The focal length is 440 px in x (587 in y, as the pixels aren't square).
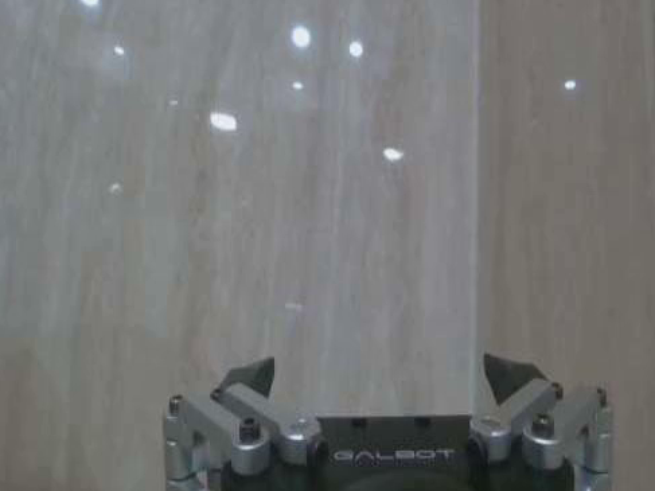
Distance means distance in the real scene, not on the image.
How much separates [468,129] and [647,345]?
0.969 ft

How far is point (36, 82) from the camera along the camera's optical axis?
0.466 metres

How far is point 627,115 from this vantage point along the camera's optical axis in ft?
0.849

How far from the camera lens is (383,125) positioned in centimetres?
48.4

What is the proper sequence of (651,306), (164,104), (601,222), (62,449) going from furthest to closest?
(164,104) → (62,449) → (601,222) → (651,306)

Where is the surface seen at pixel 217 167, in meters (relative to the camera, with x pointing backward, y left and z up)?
(-0.466, 0.112, 0.061)

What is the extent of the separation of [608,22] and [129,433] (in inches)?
18.62

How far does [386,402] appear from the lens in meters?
0.442

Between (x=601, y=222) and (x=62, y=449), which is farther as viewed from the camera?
(x=62, y=449)

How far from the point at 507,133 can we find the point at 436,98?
100 millimetres

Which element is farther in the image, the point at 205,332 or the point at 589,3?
the point at 205,332

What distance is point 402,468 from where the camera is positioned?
0.118 meters

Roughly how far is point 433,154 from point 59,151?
38.6 cm

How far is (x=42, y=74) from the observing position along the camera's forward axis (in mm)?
468

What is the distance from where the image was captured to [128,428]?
1.402ft

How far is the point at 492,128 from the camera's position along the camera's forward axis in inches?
17.92

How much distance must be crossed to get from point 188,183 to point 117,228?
7.5 centimetres

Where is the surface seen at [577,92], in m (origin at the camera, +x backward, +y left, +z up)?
(-0.312, -0.189, 0.087)

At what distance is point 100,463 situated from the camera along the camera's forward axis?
0.422 meters

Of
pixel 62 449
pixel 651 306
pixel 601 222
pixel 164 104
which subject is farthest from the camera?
pixel 164 104

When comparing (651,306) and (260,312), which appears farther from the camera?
(260,312)

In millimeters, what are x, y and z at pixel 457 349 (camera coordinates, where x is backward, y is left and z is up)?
(-453, -139, -82)

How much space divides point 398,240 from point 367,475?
35.8cm
